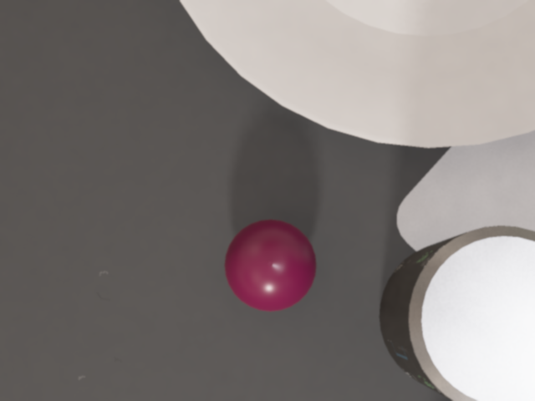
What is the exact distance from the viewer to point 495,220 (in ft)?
1.733

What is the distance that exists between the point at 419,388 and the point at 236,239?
10.7cm

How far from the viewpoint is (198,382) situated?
523 mm

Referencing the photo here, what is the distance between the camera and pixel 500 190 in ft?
1.737

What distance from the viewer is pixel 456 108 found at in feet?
1.689

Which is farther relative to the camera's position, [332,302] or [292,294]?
[332,302]

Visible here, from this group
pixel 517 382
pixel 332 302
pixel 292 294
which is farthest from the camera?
pixel 332 302

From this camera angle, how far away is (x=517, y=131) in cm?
50.7

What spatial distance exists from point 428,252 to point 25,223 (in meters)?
0.193

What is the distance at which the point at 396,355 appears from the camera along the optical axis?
19.10 inches

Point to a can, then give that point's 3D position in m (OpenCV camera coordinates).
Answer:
(466, 315), at (0.069, 0.040, 0.403)

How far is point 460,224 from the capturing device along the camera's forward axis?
0.528 metres

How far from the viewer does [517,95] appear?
515mm

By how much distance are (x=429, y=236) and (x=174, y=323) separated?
0.121m

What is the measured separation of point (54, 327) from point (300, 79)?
0.511 ft

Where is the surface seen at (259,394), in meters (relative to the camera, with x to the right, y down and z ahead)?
(-0.004, 0.087, 0.522)

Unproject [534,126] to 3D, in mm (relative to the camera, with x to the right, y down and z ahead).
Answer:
(116, -32, 507)

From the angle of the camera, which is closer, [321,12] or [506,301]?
[506,301]
